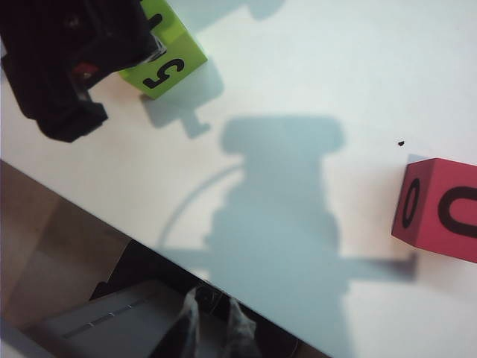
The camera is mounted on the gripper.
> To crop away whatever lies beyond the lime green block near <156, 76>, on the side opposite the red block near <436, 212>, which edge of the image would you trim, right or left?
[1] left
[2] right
1
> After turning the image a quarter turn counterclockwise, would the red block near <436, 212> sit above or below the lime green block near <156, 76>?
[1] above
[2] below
1
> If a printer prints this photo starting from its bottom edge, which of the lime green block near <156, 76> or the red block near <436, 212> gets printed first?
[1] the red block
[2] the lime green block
1
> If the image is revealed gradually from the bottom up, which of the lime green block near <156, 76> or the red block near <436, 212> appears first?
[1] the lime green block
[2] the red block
2
